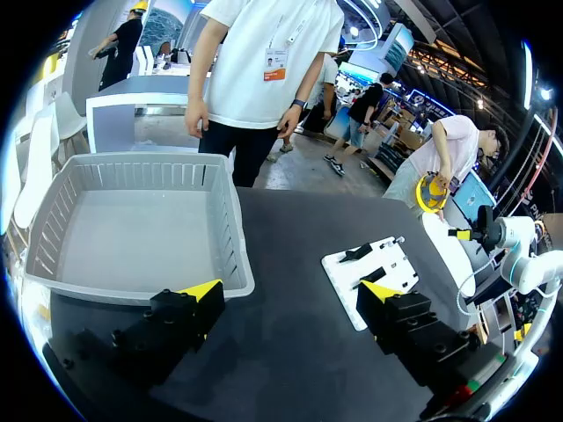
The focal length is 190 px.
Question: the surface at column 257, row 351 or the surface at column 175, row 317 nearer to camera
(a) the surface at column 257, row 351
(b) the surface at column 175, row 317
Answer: (b)

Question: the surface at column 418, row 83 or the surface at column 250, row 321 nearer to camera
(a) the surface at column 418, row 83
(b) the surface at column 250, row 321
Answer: (b)

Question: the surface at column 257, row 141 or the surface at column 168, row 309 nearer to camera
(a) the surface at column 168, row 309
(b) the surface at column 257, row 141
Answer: (a)

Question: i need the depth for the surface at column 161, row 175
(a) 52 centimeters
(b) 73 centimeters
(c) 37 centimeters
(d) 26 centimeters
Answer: (d)

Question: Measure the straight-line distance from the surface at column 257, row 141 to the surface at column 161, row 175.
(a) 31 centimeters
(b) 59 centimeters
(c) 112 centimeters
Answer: (b)

